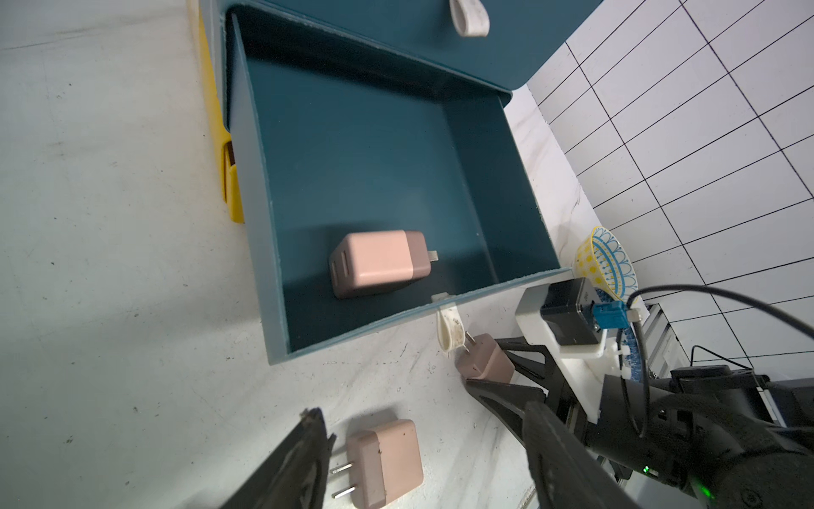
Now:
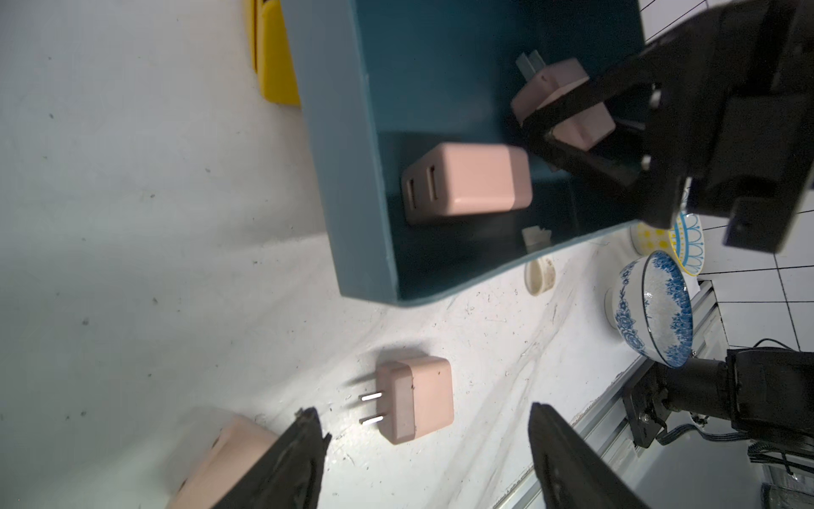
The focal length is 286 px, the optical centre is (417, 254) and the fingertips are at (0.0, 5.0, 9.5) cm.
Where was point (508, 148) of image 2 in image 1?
[405, 232]
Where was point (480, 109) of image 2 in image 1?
[403, 199]
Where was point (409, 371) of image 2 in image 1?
[375, 437]
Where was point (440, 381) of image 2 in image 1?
[406, 442]
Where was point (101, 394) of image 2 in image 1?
out of view
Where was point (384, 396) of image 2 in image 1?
[354, 467]
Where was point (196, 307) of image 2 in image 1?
[175, 408]
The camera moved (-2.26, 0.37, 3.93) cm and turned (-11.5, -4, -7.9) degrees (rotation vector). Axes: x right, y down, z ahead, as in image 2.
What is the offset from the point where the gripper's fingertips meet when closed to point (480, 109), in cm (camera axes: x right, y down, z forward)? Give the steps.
Match in image 1: (403, 199)
Lens distortion: small
Without the rotation = (403, 199) rotated by (11.5, 4, 7.9) degrees = (435, 136)
Parallax in x = 435 - 480 = -45 px
Pixels from centre = 435 - 417 = 18 px
Depth = (focal length · move right - pixels from centre · move ahead) / parallax = (286 · (-2.26) - 18 · 3.93) / (-45) = (-646.36 - 70.74) / (-45) = -717.1 / (-45) = 15.9 cm
Right of the camera ≈ 3.5 cm
Down from the camera ≈ -7.6 cm
Offset = (right, down, depth) - fingertips = (3.5, -7.6, 15.9) - (0.0, 5.0, 9.5) = (3.5, -12.6, 6.4) cm
If I closed now, would that point be between the fingertips? no
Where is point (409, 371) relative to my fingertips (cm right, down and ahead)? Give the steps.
Match in image 1: (375, 437)
Lens distortion: small
Without the rotation = (375, 437) rotated by (11.5, 4, 7.9) degrees = (380, 358)
Parallax in x = 380 - 409 = -29 px
Pixels from centre = 380 - 417 = -37 px
Depth = (focal length · move right - pixels from centre · move ahead) / parallax = (286 · (-2.26) - (-37) · 3.93) / (-29) = (-646.36 - (-145.41)) / (-29) = -500.95 / (-29) = 17.3 cm
Right of the camera ≈ -0.4 cm
Down from the camera ≈ 6.6 cm
Offset = (right, down, depth) - fingertips = (-0.4, 6.6, 17.3) - (0.0, 5.0, 9.5) = (-0.4, 1.6, 7.8) cm
If I closed now, would that point be between the fingertips? no
